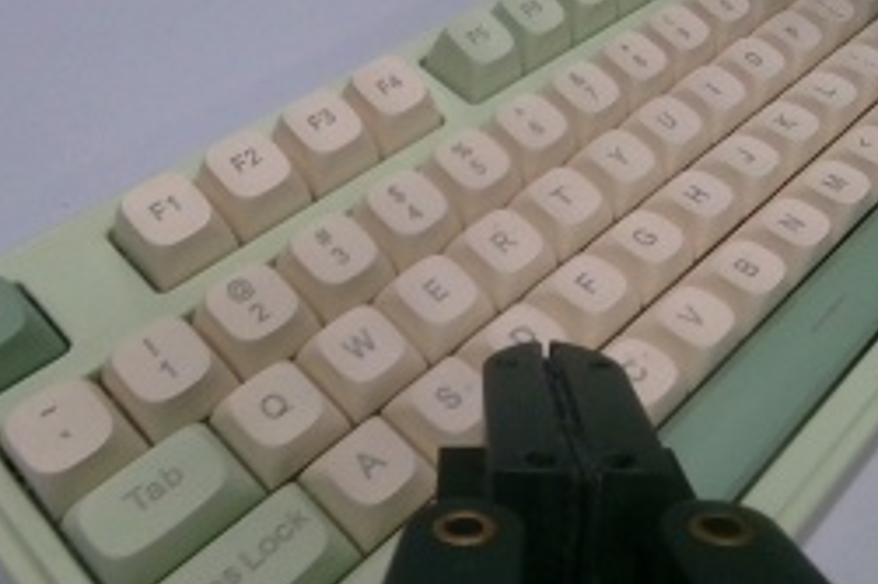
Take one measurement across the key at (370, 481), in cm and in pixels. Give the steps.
True span: about 1.7 cm
Edges: (331, 517), (410, 447)
Span in the image = sqrt((410 - 331)^2 + (517 - 447)^2) = 106 px
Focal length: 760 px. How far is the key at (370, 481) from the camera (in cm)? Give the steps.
Depth = focal length * true span / span in the image = 760 * 1.7 / 106 = 12.2 cm
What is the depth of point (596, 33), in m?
0.202
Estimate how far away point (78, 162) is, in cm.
20.5
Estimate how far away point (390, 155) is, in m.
0.171
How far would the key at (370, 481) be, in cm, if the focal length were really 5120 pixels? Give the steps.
Depth = focal length * true span / span in the image = 5120 * 1.7 / 106 = 82.1 cm
